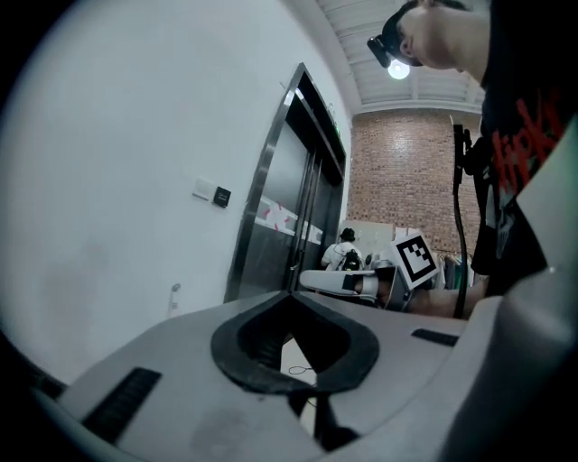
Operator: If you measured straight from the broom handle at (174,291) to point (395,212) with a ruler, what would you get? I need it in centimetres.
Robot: roughly 318 centimetres
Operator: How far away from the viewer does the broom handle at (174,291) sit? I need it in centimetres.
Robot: roughly 47 centimetres
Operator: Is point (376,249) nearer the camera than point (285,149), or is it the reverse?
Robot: point (285,149)
